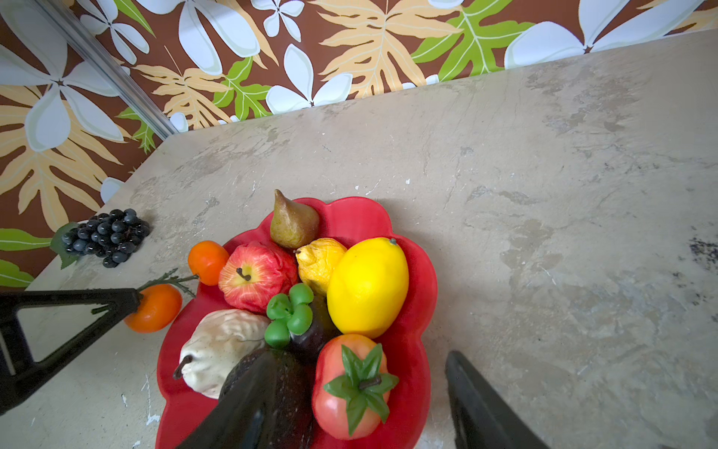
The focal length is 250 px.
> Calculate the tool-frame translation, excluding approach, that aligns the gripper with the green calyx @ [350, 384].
Left 0.1 in, down 2.6 in
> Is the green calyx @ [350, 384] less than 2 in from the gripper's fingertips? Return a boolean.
False
